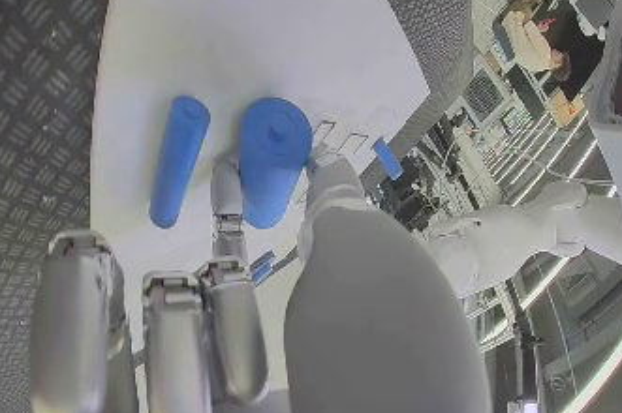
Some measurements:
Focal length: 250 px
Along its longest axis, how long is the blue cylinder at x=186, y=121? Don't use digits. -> five centimetres
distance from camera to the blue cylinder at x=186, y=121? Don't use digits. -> eight centimetres
